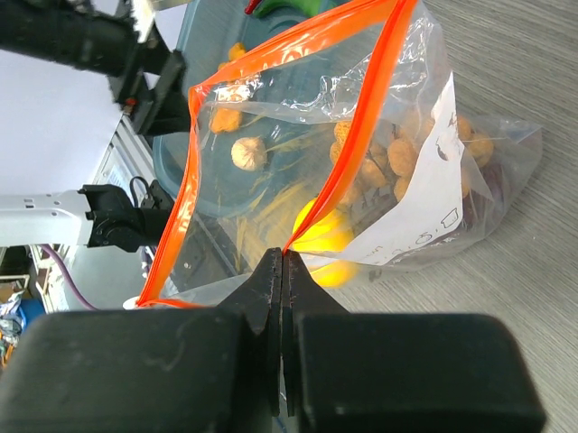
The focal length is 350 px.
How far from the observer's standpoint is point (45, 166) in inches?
28.29

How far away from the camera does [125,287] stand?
0.69 metres

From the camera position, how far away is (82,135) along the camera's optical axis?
2.376 feet

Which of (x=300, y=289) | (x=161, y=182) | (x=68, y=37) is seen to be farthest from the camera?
(x=161, y=182)

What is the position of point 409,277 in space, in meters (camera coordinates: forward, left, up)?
(0.350, -0.118, -0.061)

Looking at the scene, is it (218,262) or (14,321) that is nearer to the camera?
(218,262)

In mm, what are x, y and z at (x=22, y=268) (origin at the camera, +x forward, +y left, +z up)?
(1100, 843, -164)

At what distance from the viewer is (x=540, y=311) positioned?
0.930 ft

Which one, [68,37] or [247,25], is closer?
[68,37]

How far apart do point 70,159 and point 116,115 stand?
0.14 metres

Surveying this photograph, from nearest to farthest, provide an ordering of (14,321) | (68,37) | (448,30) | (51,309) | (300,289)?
(300,289) < (68,37) < (448,30) < (51,309) < (14,321)

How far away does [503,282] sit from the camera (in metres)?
0.30

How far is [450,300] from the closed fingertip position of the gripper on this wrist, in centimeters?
24.0

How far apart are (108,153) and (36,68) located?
210 millimetres

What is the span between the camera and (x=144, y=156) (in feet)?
2.23

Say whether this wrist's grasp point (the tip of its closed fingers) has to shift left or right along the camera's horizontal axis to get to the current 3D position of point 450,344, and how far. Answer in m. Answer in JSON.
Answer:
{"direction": "right", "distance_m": 0.018}

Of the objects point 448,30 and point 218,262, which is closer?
point 448,30

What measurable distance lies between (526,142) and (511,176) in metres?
0.03

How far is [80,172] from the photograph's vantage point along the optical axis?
2.550 ft

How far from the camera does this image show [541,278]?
11.20 inches

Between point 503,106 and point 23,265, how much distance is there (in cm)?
131.4

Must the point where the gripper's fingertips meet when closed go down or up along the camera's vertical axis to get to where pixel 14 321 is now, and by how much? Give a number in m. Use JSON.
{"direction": "down", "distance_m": 0.293}

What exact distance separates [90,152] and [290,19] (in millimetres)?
533

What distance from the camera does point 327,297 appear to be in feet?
0.30

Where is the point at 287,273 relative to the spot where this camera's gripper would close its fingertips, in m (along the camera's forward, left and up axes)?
(-0.037, -0.002, 0.000)

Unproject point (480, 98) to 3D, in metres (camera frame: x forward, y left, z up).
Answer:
(0.322, -0.175, 0.108)

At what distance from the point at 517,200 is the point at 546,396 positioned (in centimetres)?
15.8
